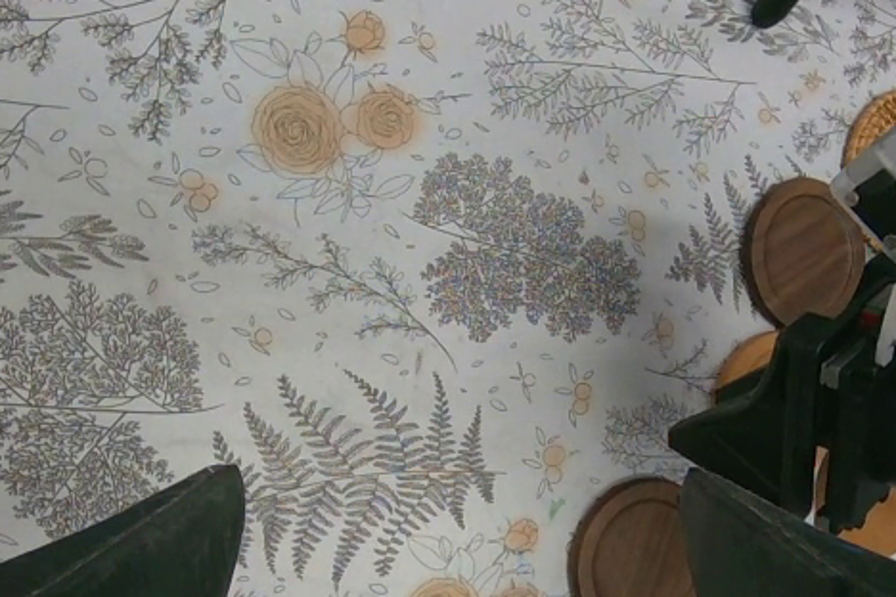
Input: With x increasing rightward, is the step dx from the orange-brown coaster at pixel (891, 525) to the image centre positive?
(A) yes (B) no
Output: B
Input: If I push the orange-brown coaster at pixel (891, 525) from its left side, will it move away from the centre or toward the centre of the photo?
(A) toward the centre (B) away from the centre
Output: B
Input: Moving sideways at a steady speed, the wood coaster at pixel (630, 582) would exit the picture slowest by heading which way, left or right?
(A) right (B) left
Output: B
